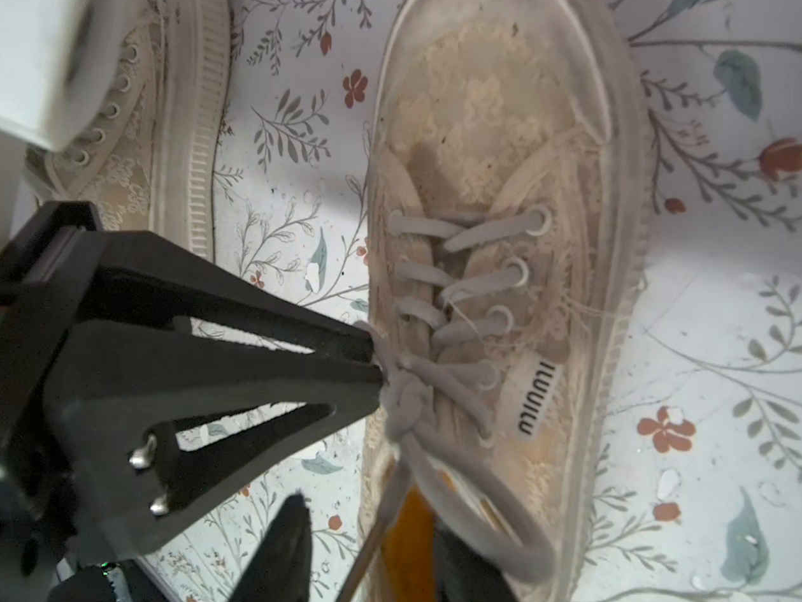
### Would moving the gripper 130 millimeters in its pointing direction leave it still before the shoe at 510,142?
no

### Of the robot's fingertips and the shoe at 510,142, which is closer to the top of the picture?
The shoe at 510,142 is closer to the top edge than the robot's fingertips.

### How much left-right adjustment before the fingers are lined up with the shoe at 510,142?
For the shoe at 510,142: 4.4 centimeters to the right.

